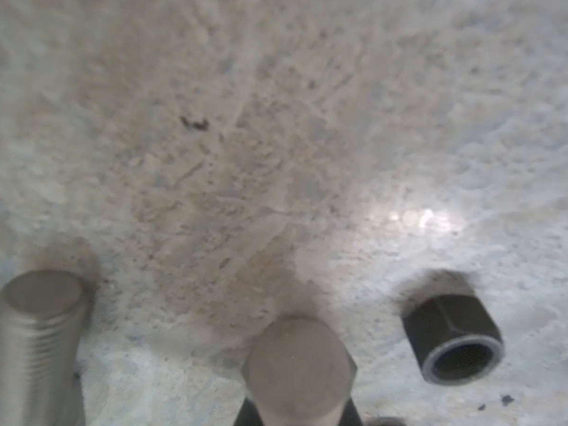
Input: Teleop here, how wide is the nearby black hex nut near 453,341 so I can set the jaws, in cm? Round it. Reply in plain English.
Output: To fit around the nearby black hex nut near 453,341, the fingers should spread 2 cm.
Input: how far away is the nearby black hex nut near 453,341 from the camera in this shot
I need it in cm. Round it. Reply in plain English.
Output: Relative to the camera, the nearby black hex nut near 453,341 sits at a depth of 7 cm.
